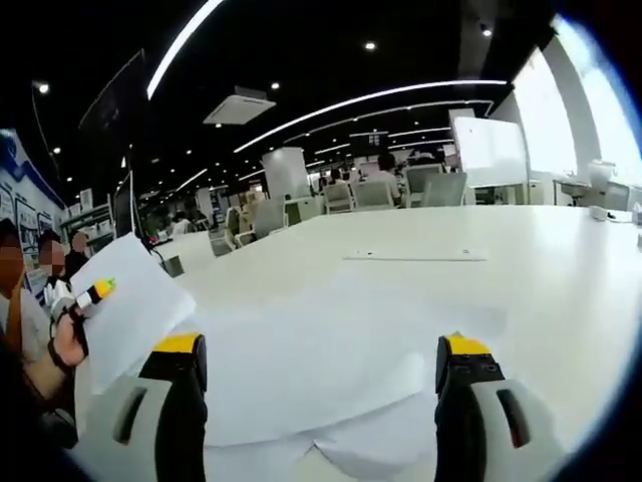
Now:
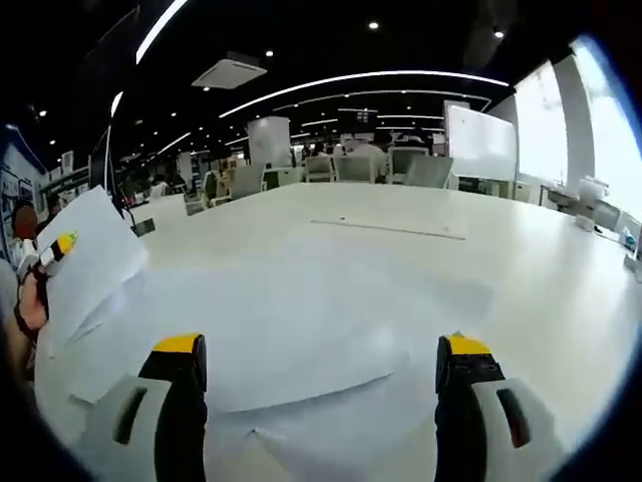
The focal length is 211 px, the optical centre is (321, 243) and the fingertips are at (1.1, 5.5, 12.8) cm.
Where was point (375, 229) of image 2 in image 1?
[400, 260]
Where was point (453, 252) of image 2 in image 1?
[475, 276]
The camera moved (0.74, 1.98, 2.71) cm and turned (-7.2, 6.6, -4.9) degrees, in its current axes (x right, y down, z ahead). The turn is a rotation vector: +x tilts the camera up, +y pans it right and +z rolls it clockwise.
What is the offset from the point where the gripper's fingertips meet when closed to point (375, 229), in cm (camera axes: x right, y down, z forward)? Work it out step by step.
Match in image 1: (400, 260)
Lens distortion: too large to triangulate
Depth ≈ 35.4 cm
Right of the camera ≈ 9.3 cm
Down from the camera ≈ -2.4 cm
From the fingertips = (right, down, depth) − fingertips = (9.3, -2.4, 35.4) − (1.1, 5.5, 12.8) = (8.2, -7.9, 22.6) cm
Between the fingers? no
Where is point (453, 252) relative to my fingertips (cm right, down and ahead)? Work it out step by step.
Match in image 1: (475, 276)
Lens distortion: too large to triangulate
Depth ≈ 25.5 cm
Right of the camera ≈ 18.6 cm
Down from the camera ≈ 1.3 cm
From the fingertips = (right, down, depth) − fingertips = (18.6, 1.3, 25.5) − (1.1, 5.5, 12.8) = (17.5, -4.2, 12.7) cm
Between the fingers? no
